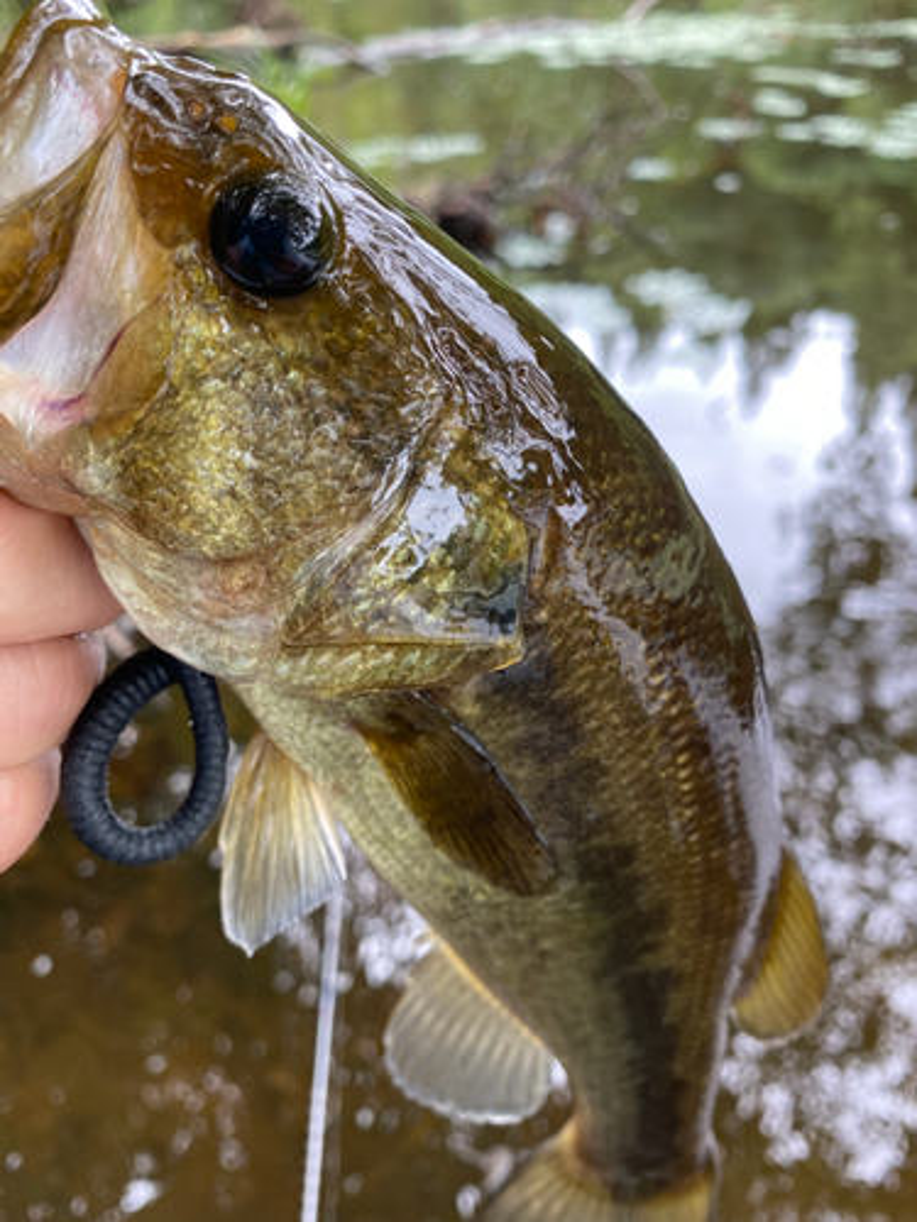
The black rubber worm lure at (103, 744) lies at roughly 8.7 inches from the camera.
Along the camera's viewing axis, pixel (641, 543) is 8.9 inches out.
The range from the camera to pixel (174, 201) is 7.2 inches.
